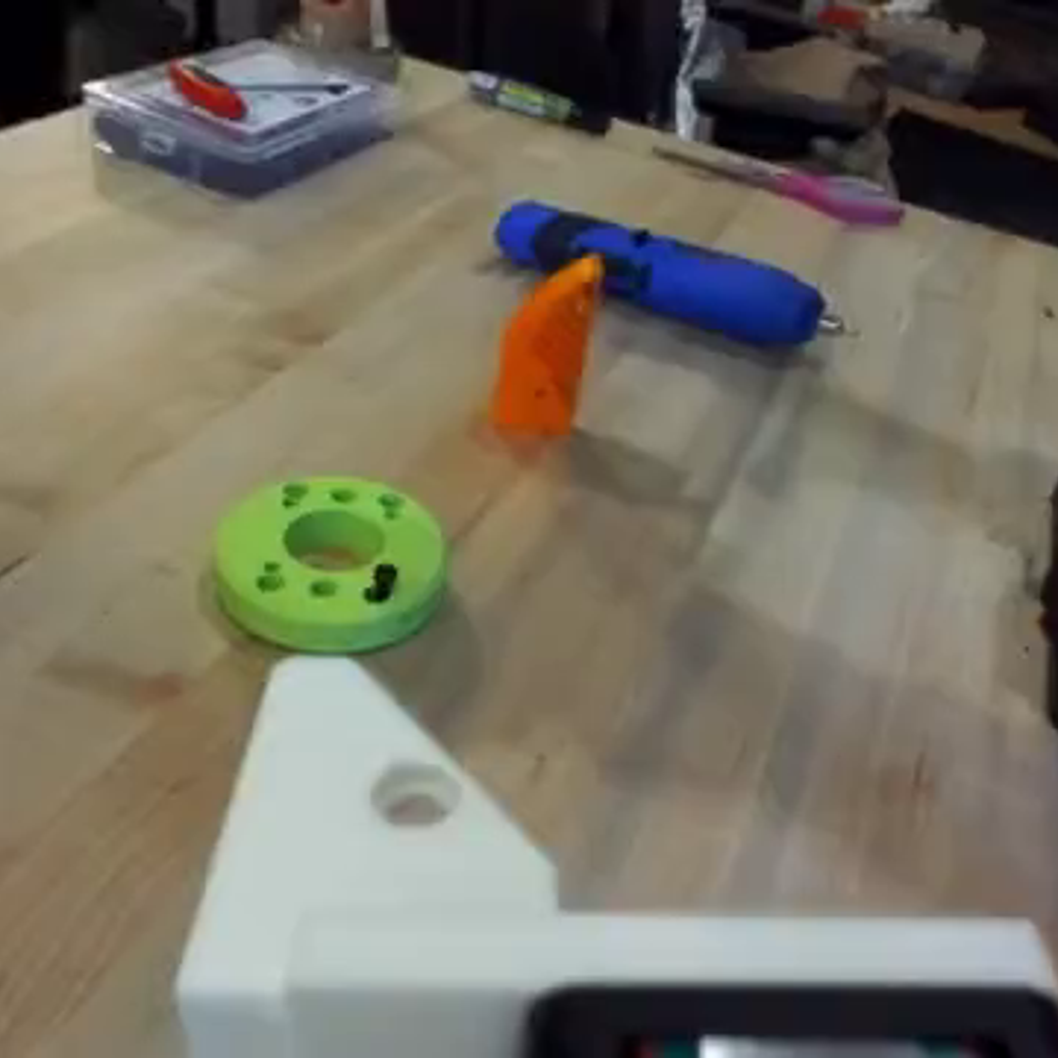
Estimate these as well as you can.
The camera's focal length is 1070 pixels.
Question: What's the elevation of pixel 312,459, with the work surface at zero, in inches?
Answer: 0.0

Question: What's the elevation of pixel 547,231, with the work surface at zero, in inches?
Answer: 1.2

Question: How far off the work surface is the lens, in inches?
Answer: 11.1

